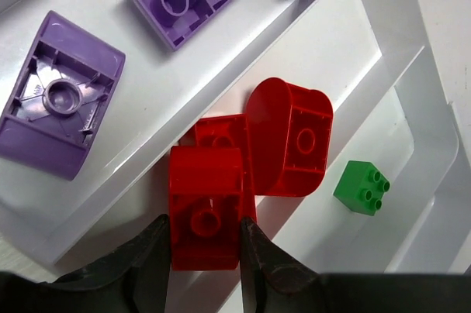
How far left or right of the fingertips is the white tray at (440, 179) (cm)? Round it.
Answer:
right: 19 centimeters
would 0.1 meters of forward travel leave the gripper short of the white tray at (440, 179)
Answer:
no
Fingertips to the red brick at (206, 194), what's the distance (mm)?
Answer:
26 millimeters
